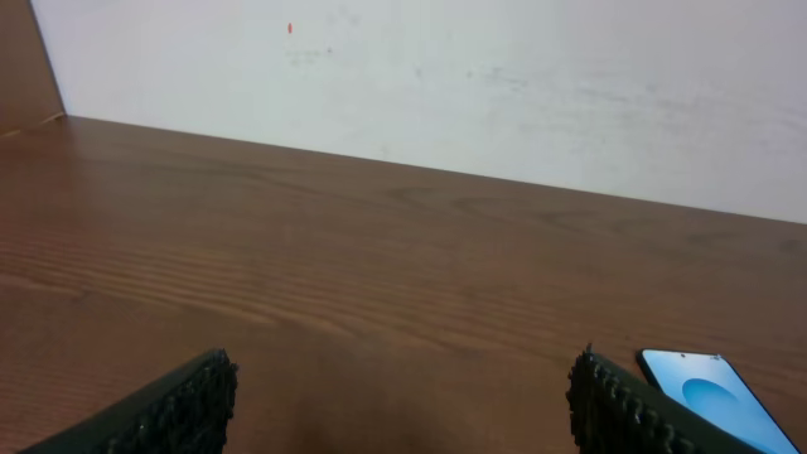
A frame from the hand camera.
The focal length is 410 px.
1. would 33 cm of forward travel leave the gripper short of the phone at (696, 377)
Nope.
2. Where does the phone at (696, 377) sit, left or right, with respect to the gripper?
Right.
